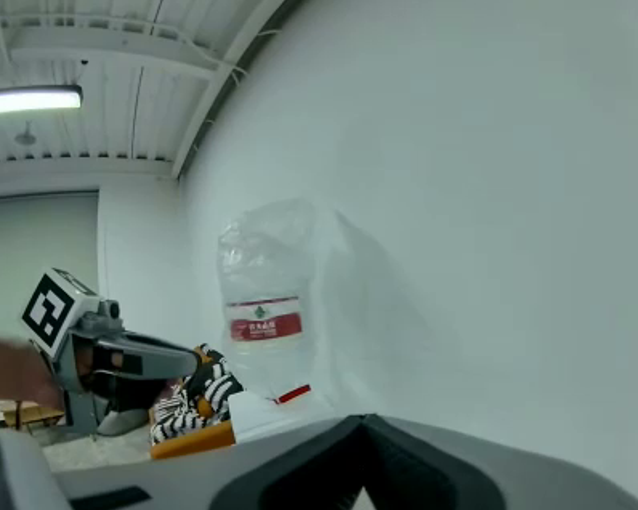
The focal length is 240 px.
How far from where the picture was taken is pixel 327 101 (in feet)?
2.85

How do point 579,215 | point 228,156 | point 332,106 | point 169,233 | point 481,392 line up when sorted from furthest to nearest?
point 169,233, point 228,156, point 332,106, point 481,392, point 579,215

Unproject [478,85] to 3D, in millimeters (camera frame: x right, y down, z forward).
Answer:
(349, -416, 447)

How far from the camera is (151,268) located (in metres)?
2.87

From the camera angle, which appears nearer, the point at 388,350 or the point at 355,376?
the point at 388,350

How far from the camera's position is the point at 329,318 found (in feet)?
2.74

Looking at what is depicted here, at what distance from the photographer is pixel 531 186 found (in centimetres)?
36.9

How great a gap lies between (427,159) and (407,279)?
12.26 inches

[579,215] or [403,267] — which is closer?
[579,215]

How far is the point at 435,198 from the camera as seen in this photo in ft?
1.78

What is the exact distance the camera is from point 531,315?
1.168 ft

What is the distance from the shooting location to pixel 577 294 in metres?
0.29

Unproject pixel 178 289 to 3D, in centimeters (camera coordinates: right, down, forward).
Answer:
(-183.0, 39.6, 298.7)

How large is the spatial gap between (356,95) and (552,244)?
2.391 ft

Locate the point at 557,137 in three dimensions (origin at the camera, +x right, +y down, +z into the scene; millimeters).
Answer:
(446, -257, 324)

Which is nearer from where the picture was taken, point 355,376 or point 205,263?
point 355,376

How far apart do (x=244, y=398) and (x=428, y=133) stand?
3.029 ft

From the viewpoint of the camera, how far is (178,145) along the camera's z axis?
111.22 inches

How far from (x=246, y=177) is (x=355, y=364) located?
1207 millimetres

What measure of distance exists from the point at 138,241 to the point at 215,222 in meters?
1.74

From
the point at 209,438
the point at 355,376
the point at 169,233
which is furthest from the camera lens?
the point at 169,233

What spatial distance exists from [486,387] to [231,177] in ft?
5.79

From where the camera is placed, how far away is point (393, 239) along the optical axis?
25.01 inches
